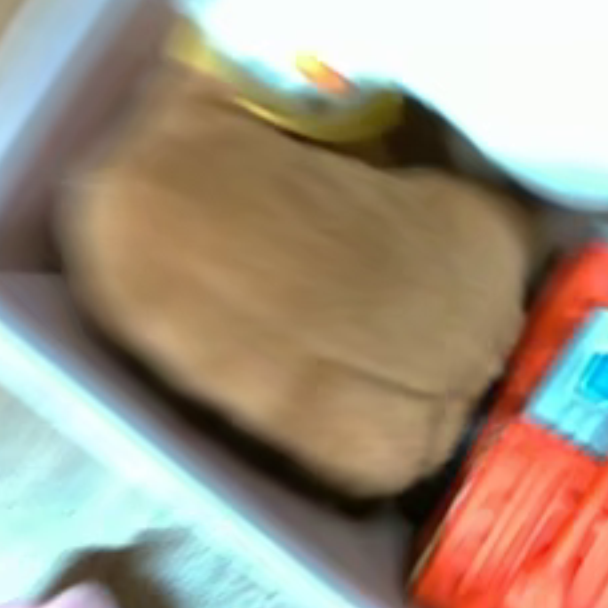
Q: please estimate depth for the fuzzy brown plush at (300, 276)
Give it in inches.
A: It's 7.5in away.
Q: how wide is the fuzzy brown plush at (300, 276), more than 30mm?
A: yes
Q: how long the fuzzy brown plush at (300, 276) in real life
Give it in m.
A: That's around 0.103m.
